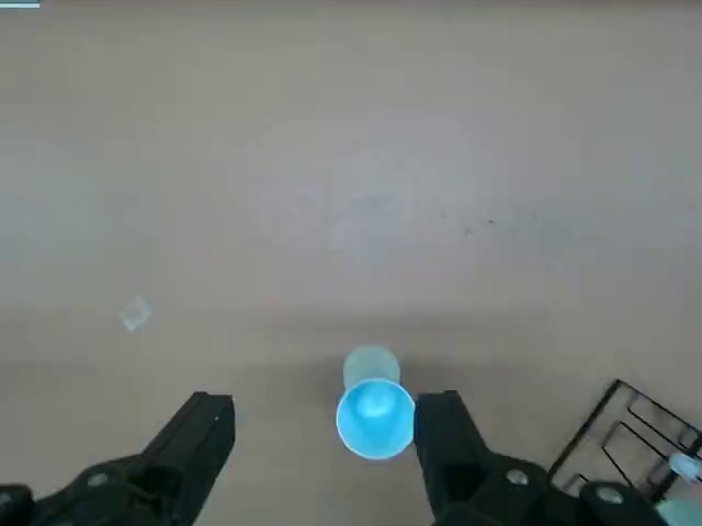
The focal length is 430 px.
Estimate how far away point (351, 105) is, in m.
0.543
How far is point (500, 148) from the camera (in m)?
0.537
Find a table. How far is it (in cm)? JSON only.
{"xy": [351, 164], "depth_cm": 54.7}
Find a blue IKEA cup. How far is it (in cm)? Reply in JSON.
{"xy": [375, 416], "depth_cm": 49.0}
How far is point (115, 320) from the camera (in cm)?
57.2
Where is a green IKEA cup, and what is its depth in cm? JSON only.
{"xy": [372, 363], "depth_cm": 50.1}
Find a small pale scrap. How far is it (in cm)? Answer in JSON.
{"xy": [135, 313], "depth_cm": 57.0}
